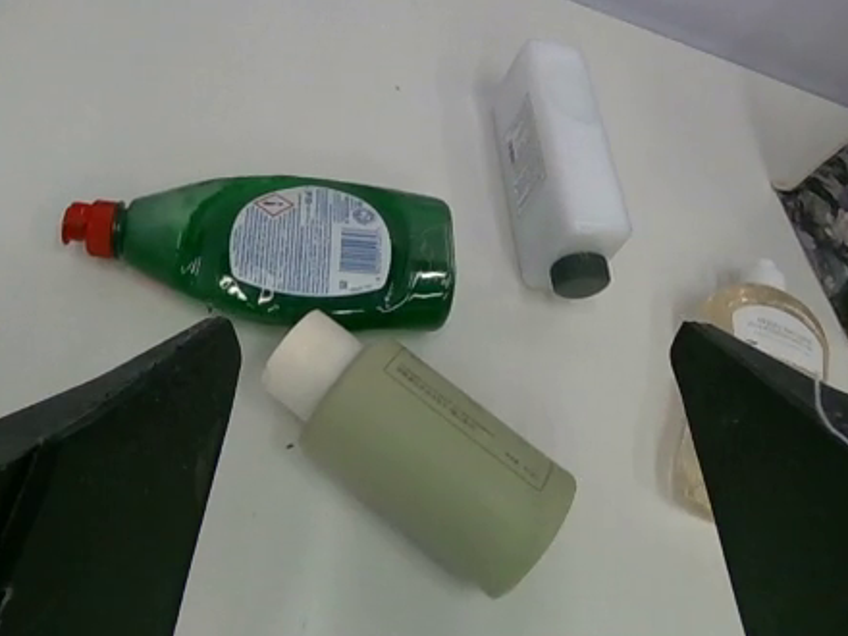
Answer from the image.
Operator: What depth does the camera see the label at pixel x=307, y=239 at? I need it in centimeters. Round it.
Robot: 40 centimeters
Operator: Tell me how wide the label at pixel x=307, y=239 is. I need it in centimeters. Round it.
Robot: 8 centimeters
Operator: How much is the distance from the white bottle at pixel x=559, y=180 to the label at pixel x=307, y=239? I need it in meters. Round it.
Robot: 0.16 meters
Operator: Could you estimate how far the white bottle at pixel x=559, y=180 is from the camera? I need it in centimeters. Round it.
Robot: 46 centimeters
